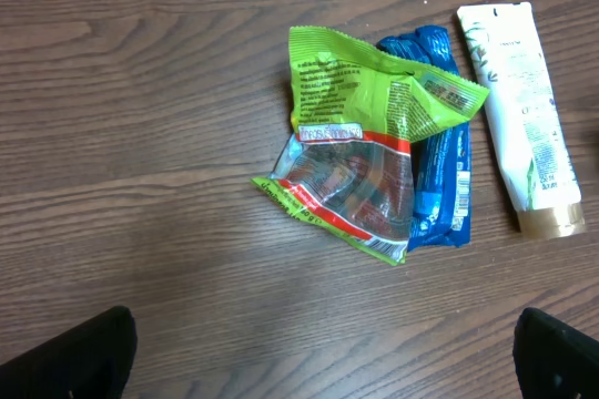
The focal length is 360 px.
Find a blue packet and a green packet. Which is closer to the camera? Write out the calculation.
Blue packet: at (443, 186), depth ≈ 28.0 cm
Green packet: at (378, 100), depth ≈ 24.6 cm
Comparison: 24.6 < 28.0
Closer to the camera: green packet
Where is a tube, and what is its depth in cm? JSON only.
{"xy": [497, 23], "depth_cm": 31.7}
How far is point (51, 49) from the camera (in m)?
0.27
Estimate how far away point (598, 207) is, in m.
0.35
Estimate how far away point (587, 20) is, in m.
0.35
